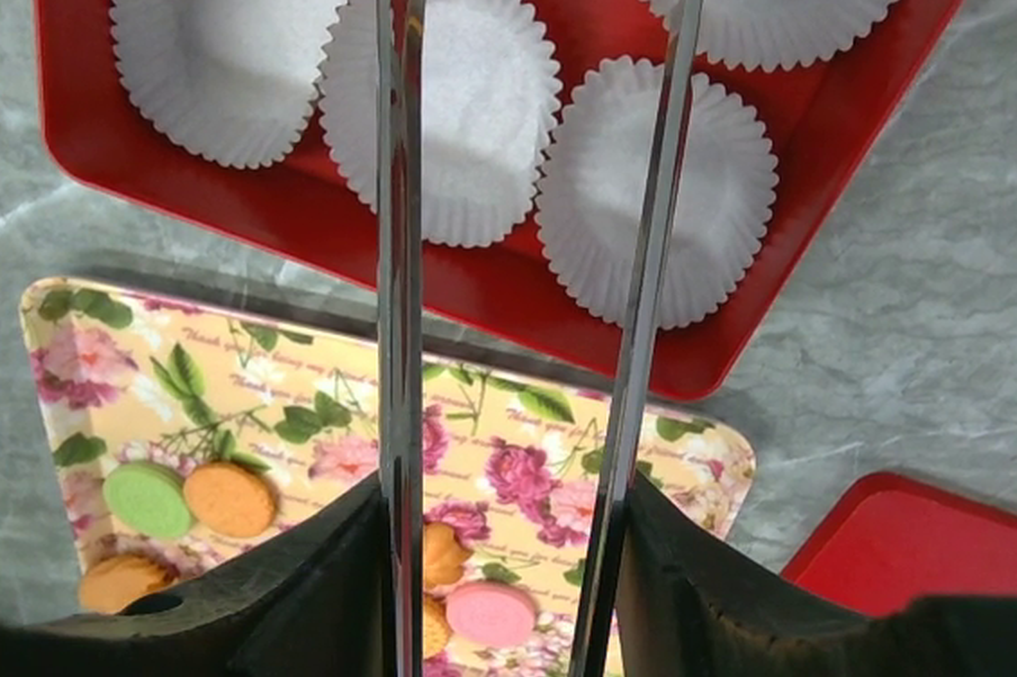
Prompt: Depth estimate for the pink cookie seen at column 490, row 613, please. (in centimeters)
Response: Roughly 35.0 centimeters.

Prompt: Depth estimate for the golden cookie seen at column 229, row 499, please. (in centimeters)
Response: Roughly 32.4 centimeters.

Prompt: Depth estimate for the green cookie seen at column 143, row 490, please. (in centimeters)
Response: Roughly 32.9 centimeters.

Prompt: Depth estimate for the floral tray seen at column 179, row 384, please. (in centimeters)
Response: Roughly 30.1 centimeters.

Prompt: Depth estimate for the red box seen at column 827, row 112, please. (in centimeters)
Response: Roughly 19.6 centimeters.

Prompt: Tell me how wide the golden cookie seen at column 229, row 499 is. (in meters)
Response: Roughly 0.042 meters.

